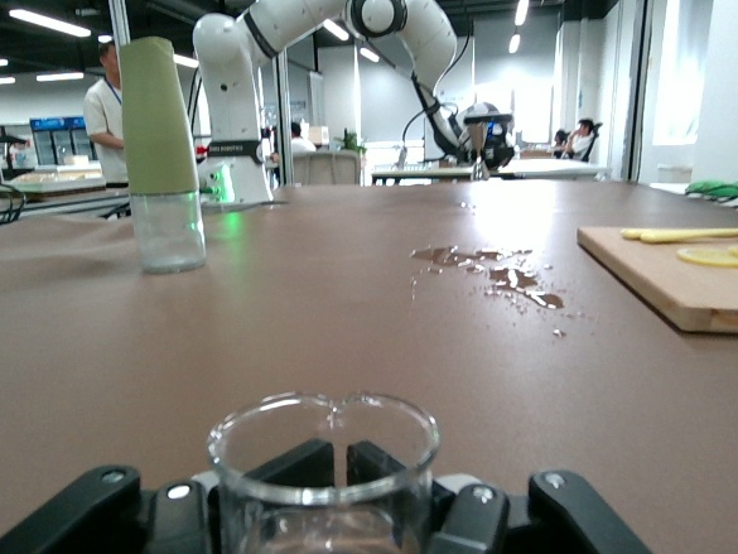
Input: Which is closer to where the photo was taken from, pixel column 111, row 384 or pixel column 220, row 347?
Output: pixel column 111, row 384
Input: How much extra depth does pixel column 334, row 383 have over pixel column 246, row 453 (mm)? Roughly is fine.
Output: 130
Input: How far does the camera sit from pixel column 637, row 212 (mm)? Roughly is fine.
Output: 858
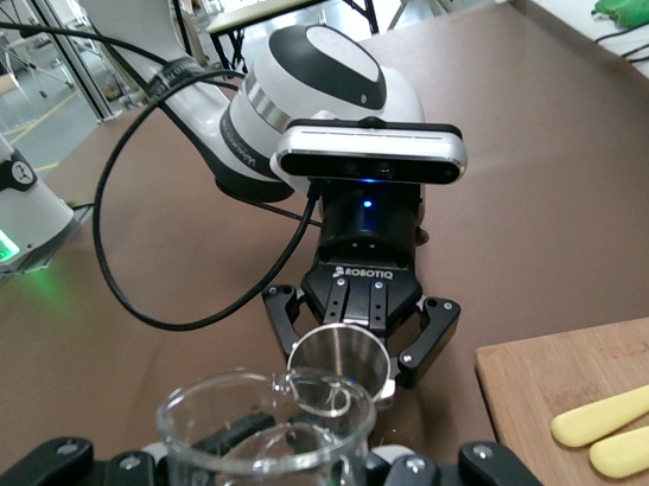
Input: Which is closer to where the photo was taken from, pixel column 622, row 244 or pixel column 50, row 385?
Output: pixel column 622, row 244
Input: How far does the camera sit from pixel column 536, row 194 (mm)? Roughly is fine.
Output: 520
